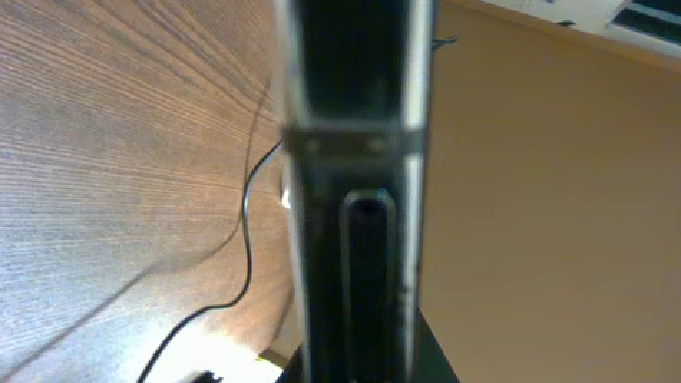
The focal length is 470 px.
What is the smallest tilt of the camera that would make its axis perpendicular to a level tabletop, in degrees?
79
